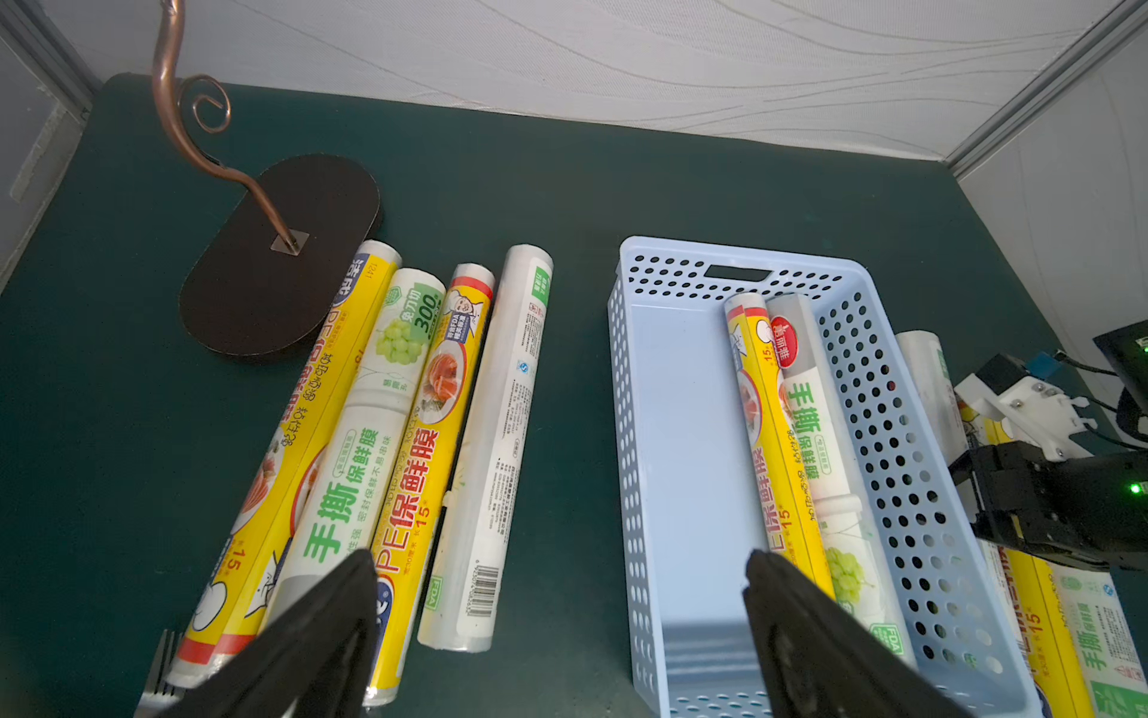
The basket located at [691, 510], when compared with the white roll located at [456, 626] in the photo, sits on the right.
The vertical direction in the picture that takes the basket located at [691, 510] to the white roll is down.
